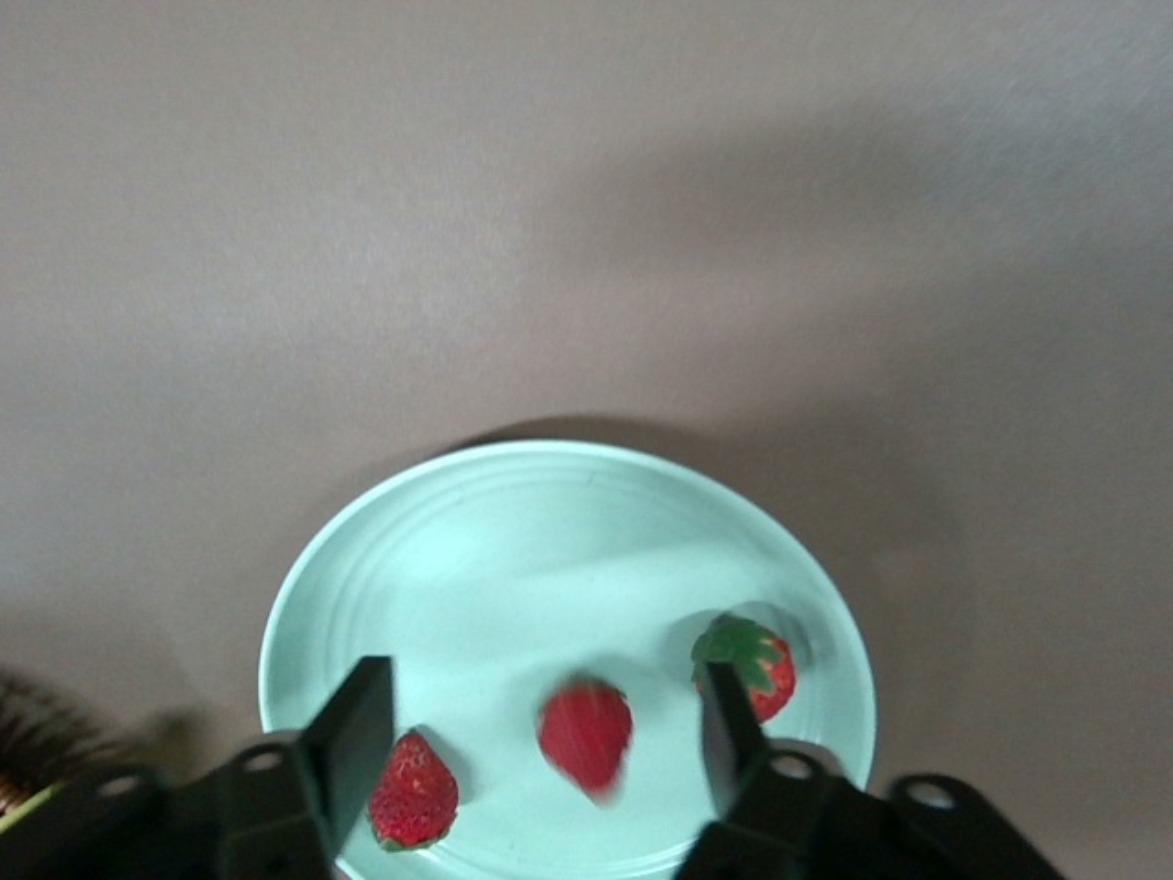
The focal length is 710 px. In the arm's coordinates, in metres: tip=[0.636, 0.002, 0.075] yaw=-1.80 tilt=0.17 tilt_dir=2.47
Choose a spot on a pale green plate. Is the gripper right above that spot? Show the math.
Pale green plate: at (550, 532)
Going straight down, the gripper lands at: (577, 584)
Error right in the picture ≈ -0.007 m
Error up in the picture ≈ 0.019 m
Picture right, in the arm's axes = (cos(yaw), sin(yaw)) = (cos(-1.80), sin(-1.80)) = (-0.227, -0.974)
Picture up, in the arm's axes = (-sin(yaw), cos(yaw)) = (0.974, -0.227)
Move = error right * picture right + error up * picture up = -0.007 * (-0.227, -0.974) + 0.019 * (0.974, -0.227) = (0.020, 0.003) m
Target = tip + move = (0.636, 0.002) + (0.020, 0.003) = (0.656, 0.005) m
Distance to move = sqrt(0.020^2 + 0.003^2) = 0.02022 m
Lined up (within 0.02 m)? 0.02022 >= 0.02, so no
